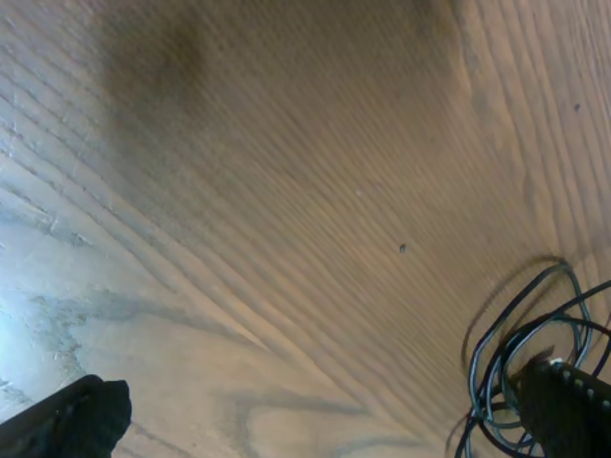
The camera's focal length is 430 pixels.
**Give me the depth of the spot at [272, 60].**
0.186 m

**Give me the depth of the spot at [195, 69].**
0.175 m

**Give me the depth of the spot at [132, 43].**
0.162 m

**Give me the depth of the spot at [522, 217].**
0.295 m

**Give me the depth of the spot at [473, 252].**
0.287 m

